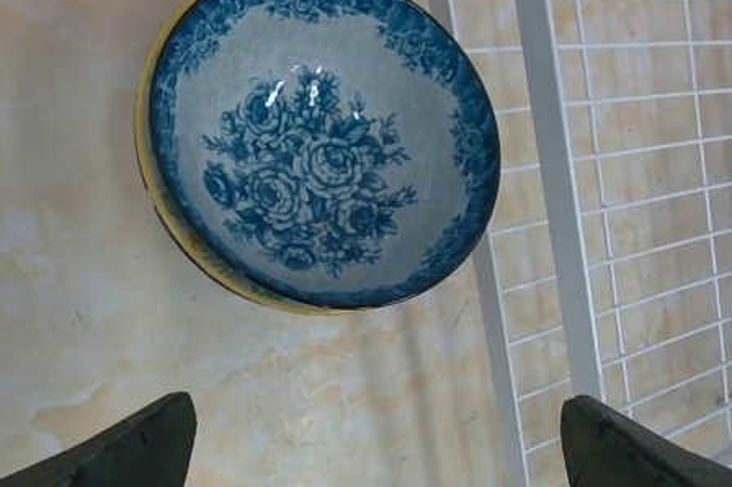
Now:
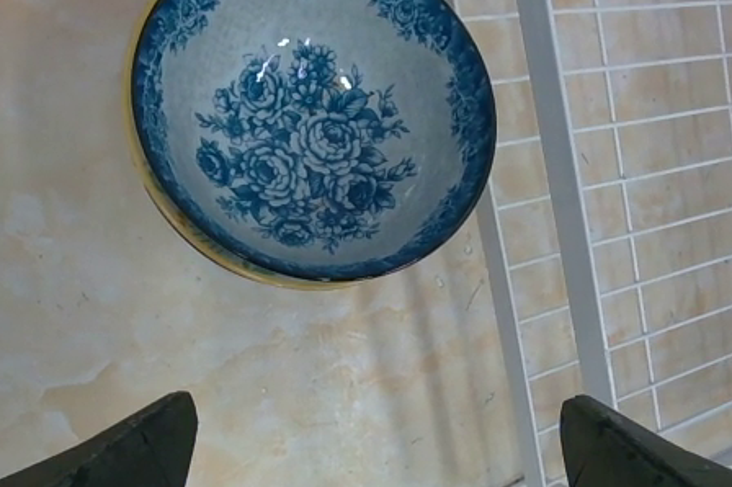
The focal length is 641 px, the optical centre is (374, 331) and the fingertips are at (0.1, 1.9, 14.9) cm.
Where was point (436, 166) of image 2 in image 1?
[438, 194]
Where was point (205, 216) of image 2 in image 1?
[219, 241]
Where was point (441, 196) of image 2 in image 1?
[445, 225]
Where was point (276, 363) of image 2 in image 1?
[269, 383]
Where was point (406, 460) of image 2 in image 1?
[392, 478]
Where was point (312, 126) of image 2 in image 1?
[315, 151]
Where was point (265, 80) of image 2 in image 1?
[272, 105]
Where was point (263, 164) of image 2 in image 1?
[267, 187]
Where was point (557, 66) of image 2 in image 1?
[560, 98]
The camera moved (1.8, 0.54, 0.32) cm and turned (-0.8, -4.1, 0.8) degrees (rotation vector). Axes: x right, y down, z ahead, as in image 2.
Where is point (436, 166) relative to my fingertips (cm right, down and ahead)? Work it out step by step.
In image 1: (438, 194)
Lens distortion: small
Without the rotation = (438, 194) rotated by (0.8, 4.1, -0.8) degrees = (483, 182)
Parallax in x = 483 - 436 = 47 px
Pixels from centre = 483 - 374 = 109 px
Depth = (focal length * move right - pixels from centre * move ahead) / parallax = (641 * 1.8 - 109 * 0.32) / 47 = (1153.8 - 34.88) / 47 = 1118.92 / 47 = 23.8 cm
Right of the camera = (x - centre x) * depth / focal length = (436 - 374) * 23.8 / 641 = 2.3 cm
Down from the camera = (y - centre y) * depth / focal length = (166 - 331) * 23.8 / 641 = -6.1 cm
From the fingertips = (right, down, depth) - fingertips = (2.3, -6.1, 23.8) - (0.1, 1.9, 14.9) = (2.2, -8.0, 8.9) cm
Would closing now pinch that exact spot? no
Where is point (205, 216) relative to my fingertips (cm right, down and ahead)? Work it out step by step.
In image 1: (219, 241)
Lens distortion: small
Without the rotation = (219, 241) rotated by (0.8, 4.1, -0.8) degrees = (265, 235)
Parallax in x = 265 - 205 = 60 px
Pixels from centre = 265 - 374 = -109 px
Depth = (focal length * move right - pixels from centre * move ahead) / parallax = (641 * 1.8 - (-109) * 0.32) / 60 = (1153.8 - (-34.88)) / 60 = 1188.68 / 60 = 19.8 cm
Right of the camera = (x - centre x) * depth / focal length = (205 - 374) * 19.8 / 641 = -5.2 cm
Down from the camera = (y - centre y) * depth / focal length = (216 - 331) * 19.8 / 641 = -3.6 cm
From the fingertips = (right, down, depth) - fingertips = (-5.2, -3.6, 19.8) - (0.1, 1.9, 14.9) = (-5.3, -5.5, 4.9) cm
Would closing now pinch that exact spot? no
